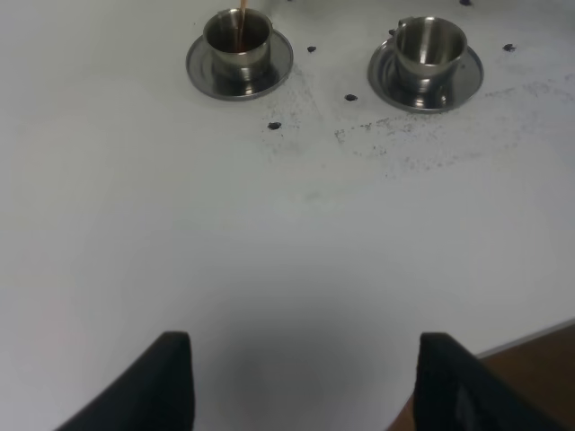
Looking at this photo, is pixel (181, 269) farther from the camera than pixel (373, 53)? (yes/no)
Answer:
no
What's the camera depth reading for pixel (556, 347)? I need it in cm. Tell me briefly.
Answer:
The image puts pixel (556, 347) at a depth of 35.4 centimetres.
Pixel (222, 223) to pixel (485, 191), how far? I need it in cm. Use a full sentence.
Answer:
Measured point to point, pixel (222, 223) and pixel (485, 191) are 20.3 centimetres apart.
